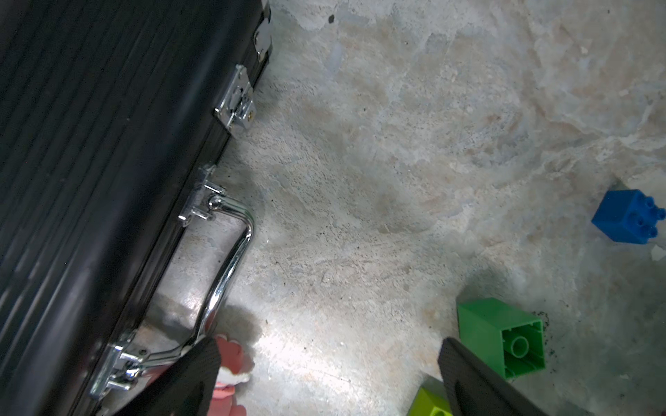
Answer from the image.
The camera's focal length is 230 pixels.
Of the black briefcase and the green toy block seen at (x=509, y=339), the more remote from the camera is the green toy block.
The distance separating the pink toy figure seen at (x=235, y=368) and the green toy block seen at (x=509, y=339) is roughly 0.174m.
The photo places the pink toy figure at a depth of 0.134m.
